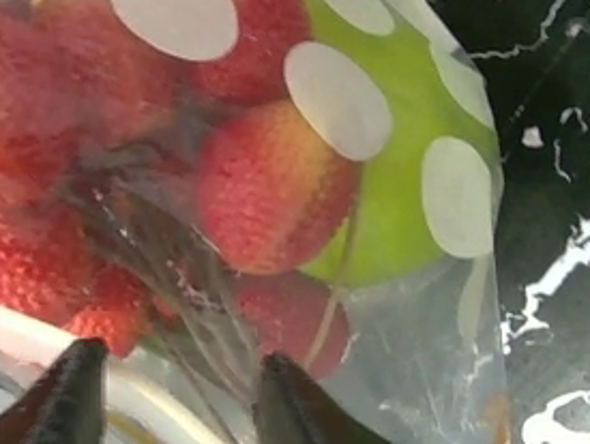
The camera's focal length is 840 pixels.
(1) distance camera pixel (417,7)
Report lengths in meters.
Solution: approx. 0.262 meters
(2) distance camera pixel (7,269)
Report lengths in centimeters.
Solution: approx. 13.6 centimeters
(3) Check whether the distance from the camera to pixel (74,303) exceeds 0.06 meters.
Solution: yes
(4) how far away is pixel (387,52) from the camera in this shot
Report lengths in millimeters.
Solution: approx. 215 millimeters
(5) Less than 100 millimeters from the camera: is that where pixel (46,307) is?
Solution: no
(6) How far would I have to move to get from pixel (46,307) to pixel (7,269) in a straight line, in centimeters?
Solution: approx. 0.9 centimeters
